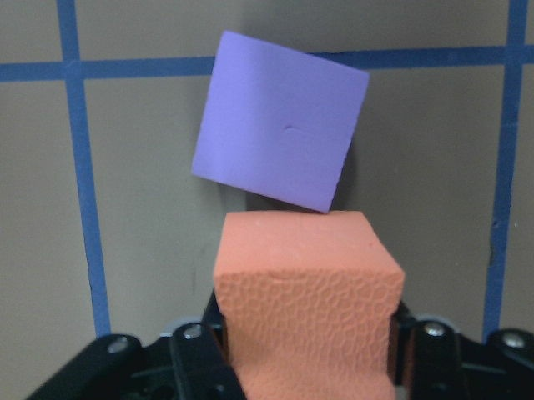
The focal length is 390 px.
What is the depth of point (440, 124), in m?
0.22
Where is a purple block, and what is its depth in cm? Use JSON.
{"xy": [280, 132], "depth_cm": 15.5}
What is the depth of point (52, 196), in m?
0.23
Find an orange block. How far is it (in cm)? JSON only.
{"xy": [304, 258], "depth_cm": 12.5}
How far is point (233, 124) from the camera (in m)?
0.15
